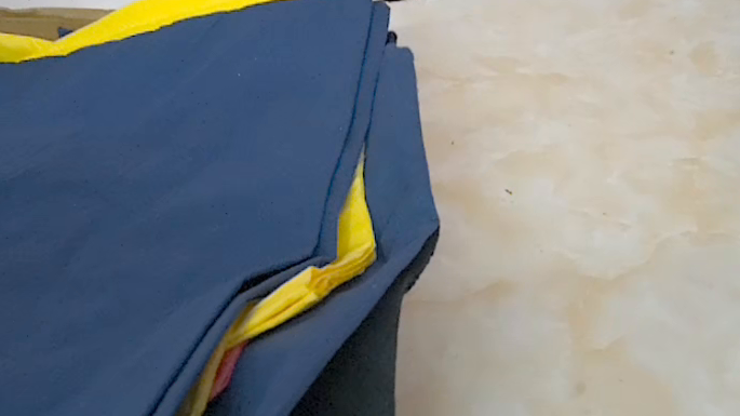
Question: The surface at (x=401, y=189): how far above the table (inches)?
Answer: ~2.4 inches

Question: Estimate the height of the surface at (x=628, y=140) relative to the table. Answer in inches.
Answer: ~0.0 inches

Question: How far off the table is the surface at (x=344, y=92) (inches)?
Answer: ~2.5 inches

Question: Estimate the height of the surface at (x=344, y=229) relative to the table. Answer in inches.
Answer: ~2.1 inches

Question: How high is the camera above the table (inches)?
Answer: ~7.3 inches

